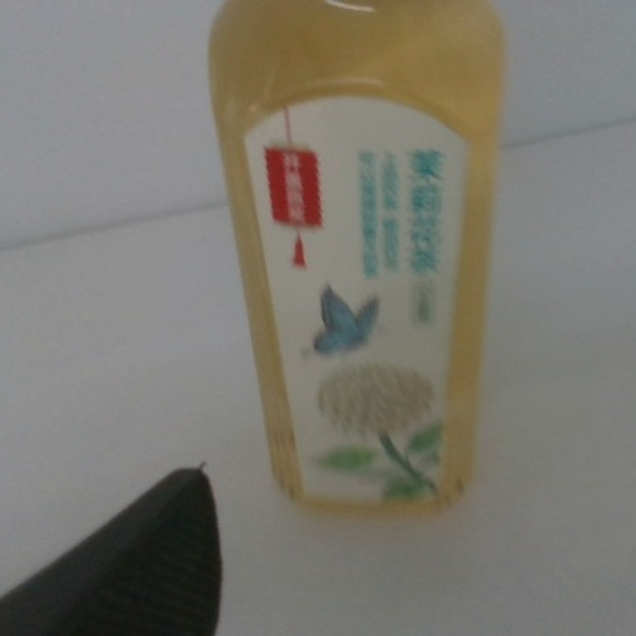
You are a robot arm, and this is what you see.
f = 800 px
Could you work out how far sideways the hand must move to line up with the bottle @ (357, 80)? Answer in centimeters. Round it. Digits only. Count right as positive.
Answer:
-2
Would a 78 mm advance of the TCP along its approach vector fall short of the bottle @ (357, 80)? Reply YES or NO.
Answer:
NO
